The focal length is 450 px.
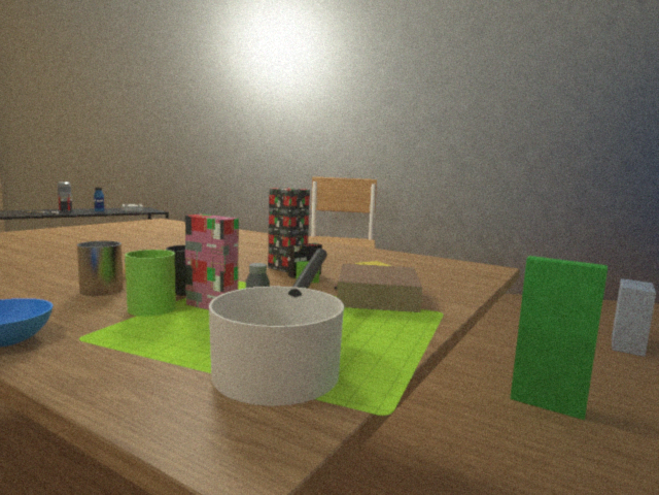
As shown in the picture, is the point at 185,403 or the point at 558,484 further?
the point at 558,484

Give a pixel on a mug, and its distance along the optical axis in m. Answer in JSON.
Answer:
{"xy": [100, 268], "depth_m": 0.886}

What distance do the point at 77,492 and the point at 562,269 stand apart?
1.74 m

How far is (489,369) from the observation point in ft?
6.99

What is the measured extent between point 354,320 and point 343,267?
8.16 inches

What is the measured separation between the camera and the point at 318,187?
2.92 metres

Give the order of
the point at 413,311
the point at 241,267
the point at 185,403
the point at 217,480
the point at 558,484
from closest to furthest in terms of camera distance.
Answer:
the point at 217,480 < the point at 185,403 < the point at 413,311 < the point at 241,267 < the point at 558,484

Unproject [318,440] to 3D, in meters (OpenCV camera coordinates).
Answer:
(-0.011, 0.193, 0.450)

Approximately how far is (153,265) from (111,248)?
17.7 cm

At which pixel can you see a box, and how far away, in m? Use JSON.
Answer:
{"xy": [379, 288], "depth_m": 0.871}

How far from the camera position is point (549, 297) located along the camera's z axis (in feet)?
5.66

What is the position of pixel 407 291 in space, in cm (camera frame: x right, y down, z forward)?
(15.0, 8.4, 86.7)

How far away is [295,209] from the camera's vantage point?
113.8 centimetres

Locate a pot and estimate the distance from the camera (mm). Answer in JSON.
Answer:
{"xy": [276, 351], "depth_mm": 499}

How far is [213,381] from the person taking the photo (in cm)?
55.1

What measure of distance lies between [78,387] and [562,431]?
65.70 inches

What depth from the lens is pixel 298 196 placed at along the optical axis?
1.14 m

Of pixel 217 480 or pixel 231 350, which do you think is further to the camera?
pixel 231 350

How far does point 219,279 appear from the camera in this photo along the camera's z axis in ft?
2.66

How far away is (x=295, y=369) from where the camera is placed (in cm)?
50.8
